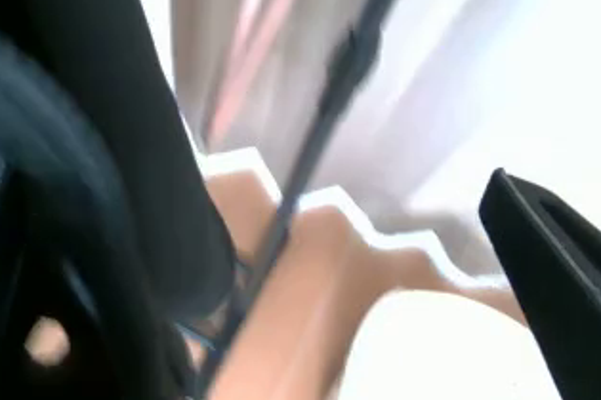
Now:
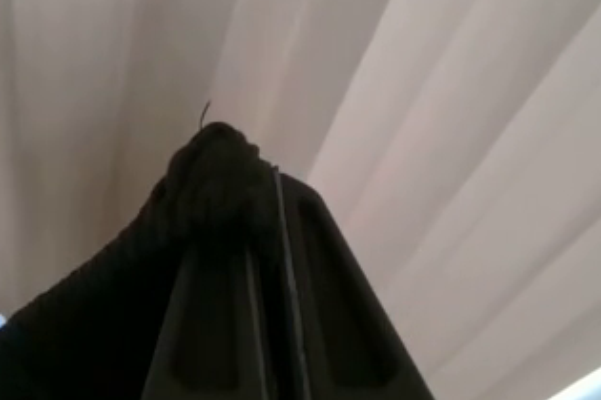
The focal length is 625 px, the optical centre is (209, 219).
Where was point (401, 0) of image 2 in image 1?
out of view
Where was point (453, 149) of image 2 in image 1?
out of view
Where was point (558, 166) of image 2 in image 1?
out of view
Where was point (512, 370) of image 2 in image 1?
out of view
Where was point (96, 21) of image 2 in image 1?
out of view
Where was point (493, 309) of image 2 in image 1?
out of view
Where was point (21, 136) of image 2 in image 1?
out of view
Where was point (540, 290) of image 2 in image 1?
out of view
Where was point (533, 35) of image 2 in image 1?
out of view
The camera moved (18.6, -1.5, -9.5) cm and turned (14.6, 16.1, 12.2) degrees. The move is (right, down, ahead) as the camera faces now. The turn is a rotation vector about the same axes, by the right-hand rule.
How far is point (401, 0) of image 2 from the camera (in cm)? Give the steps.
Same point in image 1: out of view, so can't triangulate
Depth by eye ≈ 62.9 cm
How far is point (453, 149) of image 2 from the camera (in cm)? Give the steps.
Same point in image 1: out of view, so can't triangulate
Depth by eye ≈ 76.7 cm
